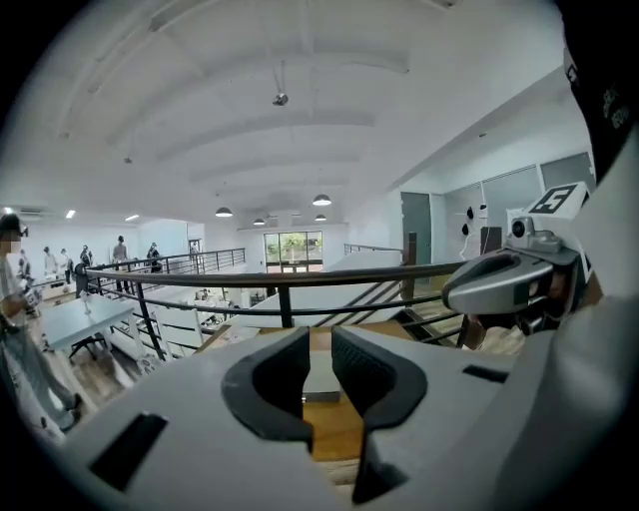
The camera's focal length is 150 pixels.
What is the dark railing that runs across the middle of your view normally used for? Keeping people from falling
Could you estimate how far the point near (320, 377) is from the camera, in metres? Round it. 0.4 meters
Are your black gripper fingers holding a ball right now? No, there is no ball between the gripper fingers.
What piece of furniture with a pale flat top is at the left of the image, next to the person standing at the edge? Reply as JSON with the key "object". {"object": "table"}
